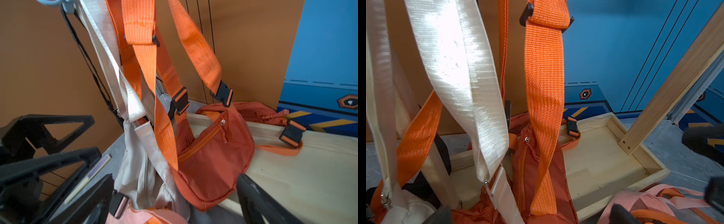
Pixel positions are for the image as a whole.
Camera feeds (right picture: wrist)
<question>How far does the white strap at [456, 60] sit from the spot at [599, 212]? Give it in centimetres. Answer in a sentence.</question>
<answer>The spot at [599, 212] and the white strap at [456, 60] are 44.7 cm apart.</answer>
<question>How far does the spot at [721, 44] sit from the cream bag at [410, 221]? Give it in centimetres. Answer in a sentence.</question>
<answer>The cream bag at [410, 221] and the spot at [721, 44] are 53.2 cm apart.</answer>
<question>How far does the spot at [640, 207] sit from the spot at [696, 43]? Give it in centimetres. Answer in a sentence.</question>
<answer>The spot at [696, 43] and the spot at [640, 207] are 34.0 cm apart.</answer>
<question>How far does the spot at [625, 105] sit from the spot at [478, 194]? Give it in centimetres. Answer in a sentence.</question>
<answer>The spot at [478, 194] and the spot at [625, 105] are 61.6 cm apart.</answer>
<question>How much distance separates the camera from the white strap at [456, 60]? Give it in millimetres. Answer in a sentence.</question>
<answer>The distance between the lens and the white strap at [456, 60] is 119 mm.</answer>
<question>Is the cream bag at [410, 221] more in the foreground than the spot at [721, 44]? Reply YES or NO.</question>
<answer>YES</answer>
